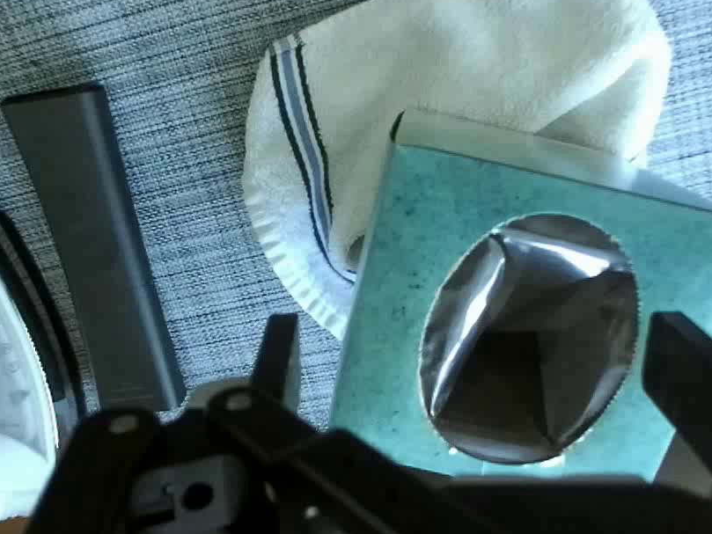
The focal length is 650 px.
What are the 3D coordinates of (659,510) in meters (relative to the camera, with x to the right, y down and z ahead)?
(0.042, 0.034, 0.091)

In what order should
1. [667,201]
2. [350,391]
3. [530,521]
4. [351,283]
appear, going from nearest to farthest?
[530,521], [667,201], [350,391], [351,283]

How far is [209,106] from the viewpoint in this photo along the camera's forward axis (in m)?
0.33

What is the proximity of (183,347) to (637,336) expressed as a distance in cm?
25.6

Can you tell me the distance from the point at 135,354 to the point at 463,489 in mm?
293

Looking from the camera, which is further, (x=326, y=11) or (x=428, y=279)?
(x=326, y=11)

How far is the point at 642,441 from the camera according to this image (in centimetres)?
21.5

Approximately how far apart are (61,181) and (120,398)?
0.12 meters

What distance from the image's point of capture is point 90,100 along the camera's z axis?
1.039 ft

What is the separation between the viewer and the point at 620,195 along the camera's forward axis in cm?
18.6

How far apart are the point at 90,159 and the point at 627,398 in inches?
10.50

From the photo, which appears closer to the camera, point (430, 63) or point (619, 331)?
point (619, 331)

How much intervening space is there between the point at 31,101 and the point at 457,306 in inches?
9.53

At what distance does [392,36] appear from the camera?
30.0 cm

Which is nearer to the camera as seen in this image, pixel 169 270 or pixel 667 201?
pixel 667 201

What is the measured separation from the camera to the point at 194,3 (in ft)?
1.05

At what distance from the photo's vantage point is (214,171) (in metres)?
0.34

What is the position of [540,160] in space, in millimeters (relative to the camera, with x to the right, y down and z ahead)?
(61, -35, 211)

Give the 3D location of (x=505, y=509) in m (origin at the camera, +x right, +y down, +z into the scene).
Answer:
(0.021, 0.034, 0.091)

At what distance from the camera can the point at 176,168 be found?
34.5cm

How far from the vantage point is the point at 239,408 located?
0.11 meters

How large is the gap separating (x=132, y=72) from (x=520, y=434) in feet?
0.85

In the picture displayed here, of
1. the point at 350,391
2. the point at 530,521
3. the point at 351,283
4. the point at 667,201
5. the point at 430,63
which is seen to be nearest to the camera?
the point at 530,521
